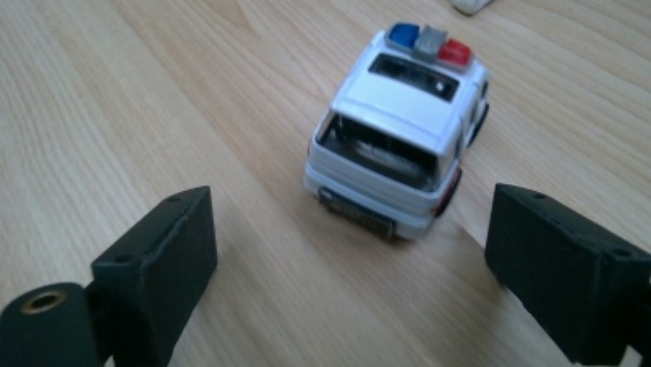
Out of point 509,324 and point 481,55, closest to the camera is point 509,324.
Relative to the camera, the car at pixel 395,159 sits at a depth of 8.6 cm.
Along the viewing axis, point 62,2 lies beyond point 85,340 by 10.7 cm.
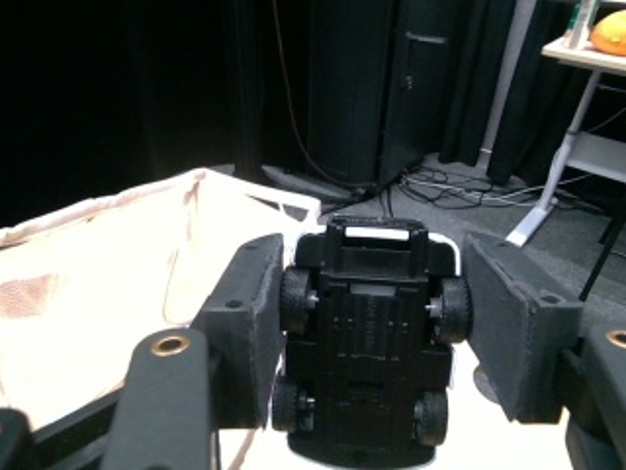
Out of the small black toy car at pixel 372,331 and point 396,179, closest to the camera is the small black toy car at pixel 372,331.
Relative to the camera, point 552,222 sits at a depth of 173.7 cm.
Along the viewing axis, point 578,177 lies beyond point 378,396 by 168.3 cm.
